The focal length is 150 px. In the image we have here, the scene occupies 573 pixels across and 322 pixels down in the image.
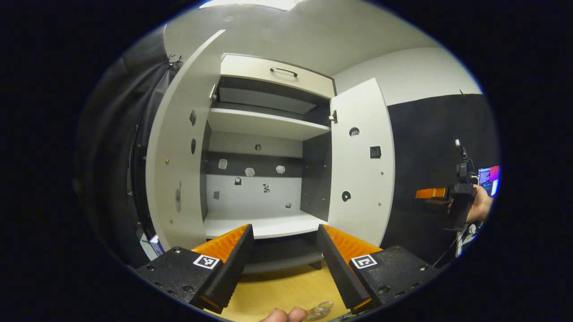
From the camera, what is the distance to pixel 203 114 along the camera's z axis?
0.300 m

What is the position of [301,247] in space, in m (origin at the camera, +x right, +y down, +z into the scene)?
(0.080, 0.474, 0.596)

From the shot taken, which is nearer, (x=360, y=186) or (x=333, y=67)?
(x=360, y=186)

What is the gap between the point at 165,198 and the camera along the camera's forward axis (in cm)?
12.4

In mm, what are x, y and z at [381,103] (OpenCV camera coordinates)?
(287, -205, 319)

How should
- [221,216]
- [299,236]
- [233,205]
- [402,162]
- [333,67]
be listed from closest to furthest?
[221,216], [233,205], [299,236], [402,162], [333,67]

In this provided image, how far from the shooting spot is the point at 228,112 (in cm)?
40.5

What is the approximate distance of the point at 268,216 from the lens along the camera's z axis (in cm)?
61.7

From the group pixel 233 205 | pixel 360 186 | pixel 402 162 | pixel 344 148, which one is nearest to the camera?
pixel 360 186

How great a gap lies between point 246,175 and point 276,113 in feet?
1.277

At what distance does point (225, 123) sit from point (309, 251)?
74.0 centimetres

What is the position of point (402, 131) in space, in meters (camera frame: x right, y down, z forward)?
(0.956, -0.301, 0.852)

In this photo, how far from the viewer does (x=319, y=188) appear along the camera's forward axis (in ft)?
1.989

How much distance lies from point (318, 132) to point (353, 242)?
1.836 ft

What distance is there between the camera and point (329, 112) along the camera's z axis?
21.68 inches

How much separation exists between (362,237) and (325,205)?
23.3cm

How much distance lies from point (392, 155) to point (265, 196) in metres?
0.579

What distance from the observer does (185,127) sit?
0.620 ft

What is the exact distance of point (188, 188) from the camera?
0.234 meters

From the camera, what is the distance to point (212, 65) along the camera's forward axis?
0.225m

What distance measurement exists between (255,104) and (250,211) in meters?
0.602

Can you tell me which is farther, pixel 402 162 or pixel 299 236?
pixel 402 162

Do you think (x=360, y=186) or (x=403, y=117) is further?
(x=403, y=117)
